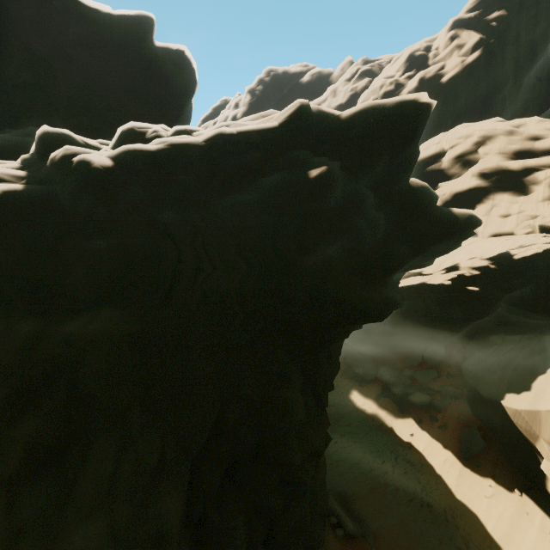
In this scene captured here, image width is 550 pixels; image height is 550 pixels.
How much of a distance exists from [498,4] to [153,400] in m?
66.9

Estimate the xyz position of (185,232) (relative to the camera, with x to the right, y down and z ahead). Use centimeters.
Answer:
(-303, -144, 929)

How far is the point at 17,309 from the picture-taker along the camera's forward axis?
7.57 meters

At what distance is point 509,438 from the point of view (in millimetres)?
14359

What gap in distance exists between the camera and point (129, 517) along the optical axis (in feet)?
19.2

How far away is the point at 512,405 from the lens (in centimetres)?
1362

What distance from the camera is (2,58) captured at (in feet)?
79.3

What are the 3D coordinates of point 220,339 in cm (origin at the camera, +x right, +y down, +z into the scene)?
(-172, 205, 868)

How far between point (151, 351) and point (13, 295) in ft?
12.9

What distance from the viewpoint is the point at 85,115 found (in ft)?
95.8

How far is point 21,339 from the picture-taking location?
693cm

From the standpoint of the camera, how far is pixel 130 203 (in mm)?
8391

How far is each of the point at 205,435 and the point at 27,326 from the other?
5.52 m

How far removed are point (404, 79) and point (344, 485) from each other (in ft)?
190

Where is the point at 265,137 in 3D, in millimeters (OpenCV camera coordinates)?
(-289, -4396, 8820)

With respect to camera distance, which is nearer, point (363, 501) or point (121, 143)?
point (121, 143)

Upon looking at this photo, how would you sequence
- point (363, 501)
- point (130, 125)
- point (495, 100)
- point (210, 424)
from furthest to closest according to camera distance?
1. point (495, 100)
2. point (363, 501)
3. point (130, 125)
4. point (210, 424)

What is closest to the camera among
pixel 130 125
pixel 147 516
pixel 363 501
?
pixel 147 516

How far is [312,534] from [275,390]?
466 centimetres

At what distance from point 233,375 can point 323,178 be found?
6.25 metres

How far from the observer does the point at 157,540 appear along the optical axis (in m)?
5.89

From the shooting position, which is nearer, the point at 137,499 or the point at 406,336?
the point at 137,499

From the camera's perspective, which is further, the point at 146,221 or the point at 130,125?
the point at 130,125
